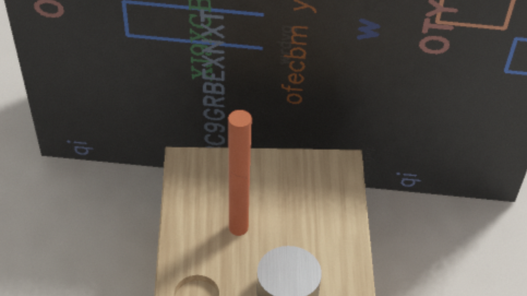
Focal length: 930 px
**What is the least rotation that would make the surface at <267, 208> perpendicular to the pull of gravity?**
around 0 deg

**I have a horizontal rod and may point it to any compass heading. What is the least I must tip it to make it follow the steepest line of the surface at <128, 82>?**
around 90 deg

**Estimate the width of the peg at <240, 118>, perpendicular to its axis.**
around 0.006 m

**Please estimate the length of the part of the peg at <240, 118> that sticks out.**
around 0.047 m

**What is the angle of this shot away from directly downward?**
around 42 deg

